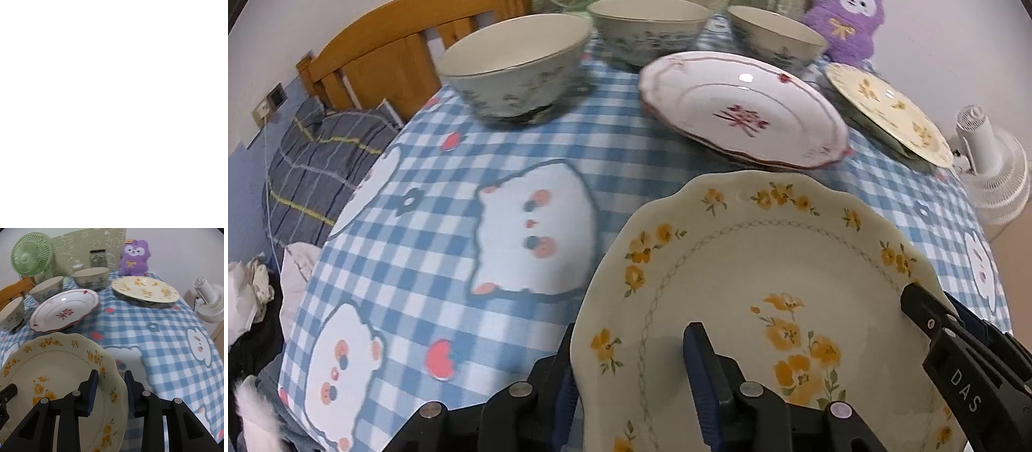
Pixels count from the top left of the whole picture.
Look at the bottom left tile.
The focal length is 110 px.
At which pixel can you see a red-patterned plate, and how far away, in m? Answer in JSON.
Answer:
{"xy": [63, 311], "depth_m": 0.248}

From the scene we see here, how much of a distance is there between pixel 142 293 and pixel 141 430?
337 mm

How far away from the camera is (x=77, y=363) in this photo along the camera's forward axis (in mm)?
144

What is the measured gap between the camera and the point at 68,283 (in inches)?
16.54

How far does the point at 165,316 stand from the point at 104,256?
1.262 feet

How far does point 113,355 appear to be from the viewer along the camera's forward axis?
165mm

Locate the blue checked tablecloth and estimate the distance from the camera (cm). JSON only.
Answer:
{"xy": [172, 348], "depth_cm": 16.9}

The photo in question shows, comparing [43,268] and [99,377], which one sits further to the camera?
[43,268]

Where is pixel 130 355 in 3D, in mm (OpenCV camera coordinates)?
(30, 25, 164)

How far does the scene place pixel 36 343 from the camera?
0.15 m

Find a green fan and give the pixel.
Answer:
[30, 257]

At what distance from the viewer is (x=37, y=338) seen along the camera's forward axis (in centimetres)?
14.7

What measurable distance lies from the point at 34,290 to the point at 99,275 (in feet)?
0.76

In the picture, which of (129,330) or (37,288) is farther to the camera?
(37,288)

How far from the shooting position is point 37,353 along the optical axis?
0.486 feet

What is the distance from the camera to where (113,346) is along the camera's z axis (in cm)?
17.7

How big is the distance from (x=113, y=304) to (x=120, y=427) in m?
0.25

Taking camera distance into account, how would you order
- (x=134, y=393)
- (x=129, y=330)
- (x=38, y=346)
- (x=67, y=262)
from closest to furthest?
(x=134, y=393), (x=38, y=346), (x=129, y=330), (x=67, y=262)

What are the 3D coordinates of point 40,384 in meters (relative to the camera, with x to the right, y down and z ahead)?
(-0.106, 0.064, 0.121)

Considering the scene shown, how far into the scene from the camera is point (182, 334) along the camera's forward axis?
191 mm
